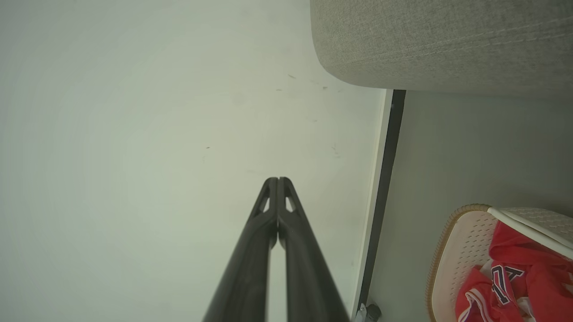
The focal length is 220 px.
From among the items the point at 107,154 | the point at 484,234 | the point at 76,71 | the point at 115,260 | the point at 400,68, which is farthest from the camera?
the point at 115,260

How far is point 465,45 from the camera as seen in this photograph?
0.491ft

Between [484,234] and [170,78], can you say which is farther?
[170,78]

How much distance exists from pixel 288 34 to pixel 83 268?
1.016m

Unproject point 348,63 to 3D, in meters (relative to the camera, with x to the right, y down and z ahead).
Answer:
(0.091, -0.169, 0.323)

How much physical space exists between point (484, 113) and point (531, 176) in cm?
14.9

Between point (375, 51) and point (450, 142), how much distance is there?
408 mm

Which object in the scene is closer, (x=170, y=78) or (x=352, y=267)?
(x=170, y=78)

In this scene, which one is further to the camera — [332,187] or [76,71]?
[332,187]

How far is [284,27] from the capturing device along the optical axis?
1.763ft

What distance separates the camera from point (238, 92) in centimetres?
58.8

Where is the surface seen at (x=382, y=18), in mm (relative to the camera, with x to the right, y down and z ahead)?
(91, -152, 205)

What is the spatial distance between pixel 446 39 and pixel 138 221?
849 mm

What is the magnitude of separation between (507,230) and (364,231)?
0.519m

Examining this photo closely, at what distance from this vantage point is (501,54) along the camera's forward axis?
136mm

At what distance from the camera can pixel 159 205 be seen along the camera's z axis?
693mm

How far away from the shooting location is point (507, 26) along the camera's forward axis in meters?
0.119

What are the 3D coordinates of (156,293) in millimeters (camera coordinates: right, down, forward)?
(-516, 462, 849)

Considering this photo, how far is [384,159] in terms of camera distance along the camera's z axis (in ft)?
2.380

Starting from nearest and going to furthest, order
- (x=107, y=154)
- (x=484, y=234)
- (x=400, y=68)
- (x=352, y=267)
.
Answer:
(x=400, y=68), (x=484, y=234), (x=107, y=154), (x=352, y=267)

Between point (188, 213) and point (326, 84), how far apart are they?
589 millimetres

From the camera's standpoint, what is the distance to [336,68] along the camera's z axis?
377 millimetres

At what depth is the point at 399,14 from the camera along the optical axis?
0.185 metres
